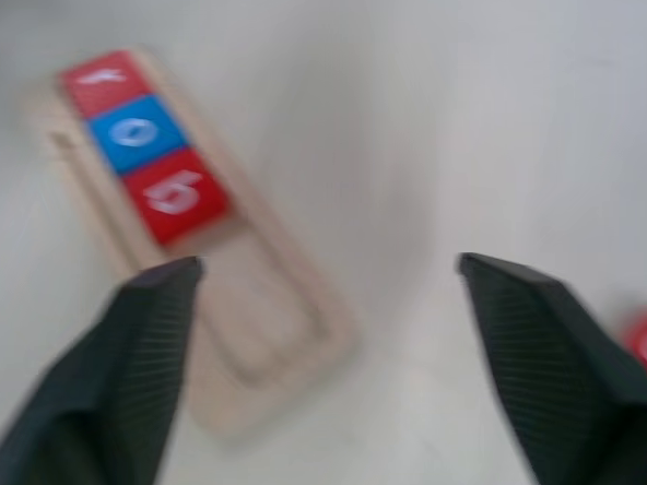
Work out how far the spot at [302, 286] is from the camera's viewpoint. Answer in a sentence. The image puts the spot at [302, 286] at a depth of 166 millimetres.
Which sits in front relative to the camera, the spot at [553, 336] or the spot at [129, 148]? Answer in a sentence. Of the spot at [553, 336] and the spot at [129, 148], nearest the camera position is the spot at [553, 336].
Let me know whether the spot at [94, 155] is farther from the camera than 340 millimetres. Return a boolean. False
